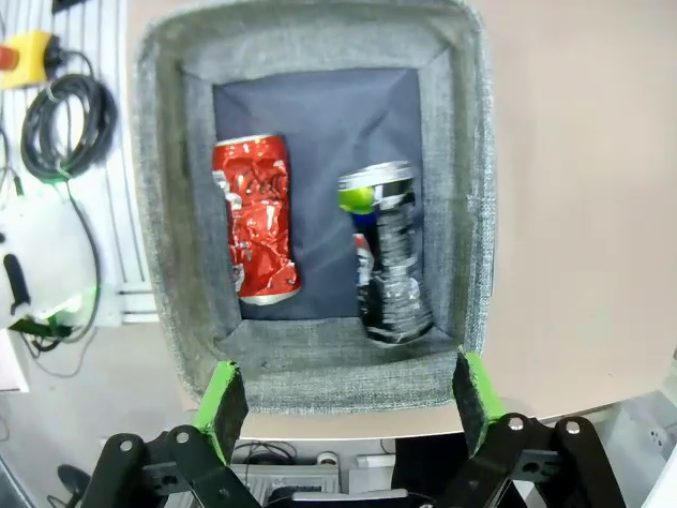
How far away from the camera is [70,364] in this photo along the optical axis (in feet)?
4.411

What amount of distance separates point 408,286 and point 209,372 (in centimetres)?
17.6

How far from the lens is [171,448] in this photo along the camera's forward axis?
89mm

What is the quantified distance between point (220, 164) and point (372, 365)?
194 mm

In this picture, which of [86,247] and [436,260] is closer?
[436,260]

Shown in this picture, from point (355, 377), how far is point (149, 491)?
220 mm

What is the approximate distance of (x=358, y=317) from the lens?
1.089 ft

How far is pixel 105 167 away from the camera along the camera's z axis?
1.443 ft

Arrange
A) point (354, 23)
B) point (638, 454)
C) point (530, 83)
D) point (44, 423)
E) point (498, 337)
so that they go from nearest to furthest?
point (354, 23) < point (530, 83) < point (498, 337) < point (638, 454) < point (44, 423)

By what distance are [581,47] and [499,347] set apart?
0.295m

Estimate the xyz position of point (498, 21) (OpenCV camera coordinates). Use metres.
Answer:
(0.135, -0.197, 0.269)

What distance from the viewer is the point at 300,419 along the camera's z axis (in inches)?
14.68

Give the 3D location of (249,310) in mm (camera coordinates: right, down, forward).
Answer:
(-78, 49, 332)

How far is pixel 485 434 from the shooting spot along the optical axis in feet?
0.316

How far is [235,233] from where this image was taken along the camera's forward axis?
0.278 meters

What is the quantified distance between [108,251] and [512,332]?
1.642 feet

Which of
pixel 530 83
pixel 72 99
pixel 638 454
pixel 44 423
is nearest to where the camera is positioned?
pixel 530 83

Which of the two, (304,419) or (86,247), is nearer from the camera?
(304,419)

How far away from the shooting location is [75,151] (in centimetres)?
40.5

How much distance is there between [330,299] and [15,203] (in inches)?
19.06

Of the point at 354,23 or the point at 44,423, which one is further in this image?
the point at 44,423

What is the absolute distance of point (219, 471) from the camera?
0.080 meters

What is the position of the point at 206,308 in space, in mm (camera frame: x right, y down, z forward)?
(-113, 46, 318)
